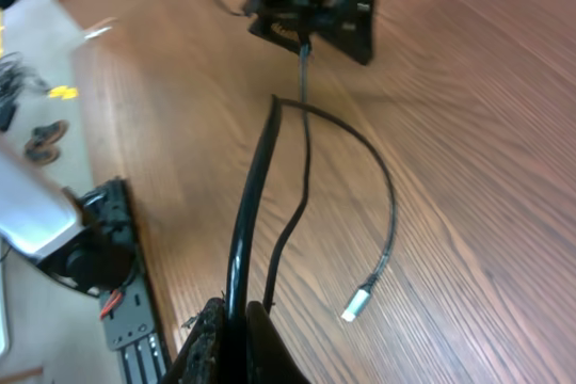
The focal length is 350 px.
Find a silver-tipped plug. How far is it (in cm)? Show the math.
Location: (358, 302)
Endpoints: (346, 319), (371, 285)
Span in pixels = √((371 - 346)² + (319 - 285)²) = 42 px
Actual span ≈ 4.8 cm
Depth = focal length · actual span / span in pixels = 350 · 4.8 / 42 = 40.0 cm
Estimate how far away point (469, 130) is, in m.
0.420
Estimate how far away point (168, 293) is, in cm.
46.4
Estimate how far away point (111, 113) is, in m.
0.644
